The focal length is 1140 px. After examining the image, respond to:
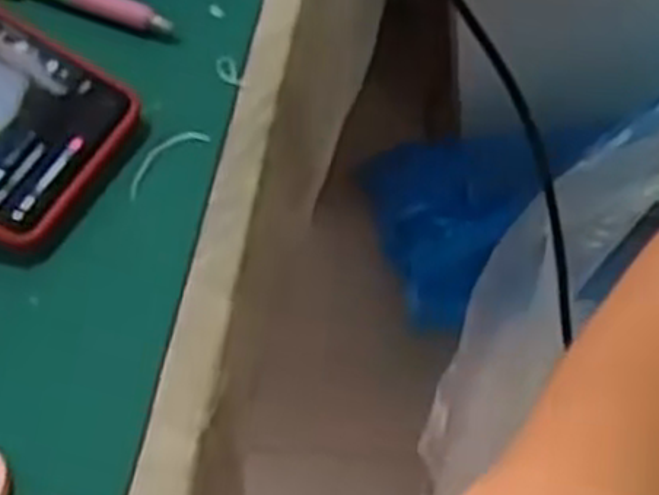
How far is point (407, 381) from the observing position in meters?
1.194

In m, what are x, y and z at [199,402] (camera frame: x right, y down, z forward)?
(-0.042, 0.051, 0.386)

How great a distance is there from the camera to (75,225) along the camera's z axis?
1.415ft

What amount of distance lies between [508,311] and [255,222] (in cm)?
57.5

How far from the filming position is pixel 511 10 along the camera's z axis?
129.1 cm

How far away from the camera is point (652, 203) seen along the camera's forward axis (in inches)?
34.89

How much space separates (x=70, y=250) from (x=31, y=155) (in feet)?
0.129

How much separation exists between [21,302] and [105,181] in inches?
2.28

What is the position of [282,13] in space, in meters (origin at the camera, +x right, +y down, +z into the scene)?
(-0.020, -0.100, 0.489)

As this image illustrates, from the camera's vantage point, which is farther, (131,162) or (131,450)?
(131,162)

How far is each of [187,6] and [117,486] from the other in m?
0.219

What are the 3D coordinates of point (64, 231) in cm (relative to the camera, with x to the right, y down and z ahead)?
(-9.6, -0.6, 43.0)

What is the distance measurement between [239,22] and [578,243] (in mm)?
475

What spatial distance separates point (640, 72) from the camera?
55.07 inches

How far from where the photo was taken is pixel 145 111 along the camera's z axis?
467 millimetres

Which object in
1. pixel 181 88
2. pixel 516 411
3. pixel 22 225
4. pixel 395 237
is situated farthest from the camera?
pixel 395 237

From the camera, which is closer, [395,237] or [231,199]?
[231,199]

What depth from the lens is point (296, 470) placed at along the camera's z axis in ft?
3.755

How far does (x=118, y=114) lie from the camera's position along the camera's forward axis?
0.445 meters

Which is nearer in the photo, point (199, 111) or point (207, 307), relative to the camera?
point (207, 307)

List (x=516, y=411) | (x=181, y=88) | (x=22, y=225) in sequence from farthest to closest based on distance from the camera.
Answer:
(x=516, y=411)
(x=181, y=88)
(x=22, y=225)

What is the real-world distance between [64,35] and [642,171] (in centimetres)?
51.1

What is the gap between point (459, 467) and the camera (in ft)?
3.415
